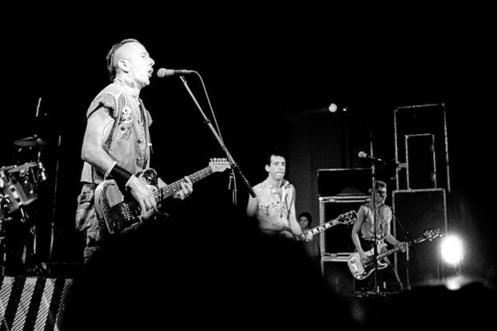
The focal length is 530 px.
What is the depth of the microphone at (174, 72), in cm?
395.9
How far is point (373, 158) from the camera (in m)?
6.361
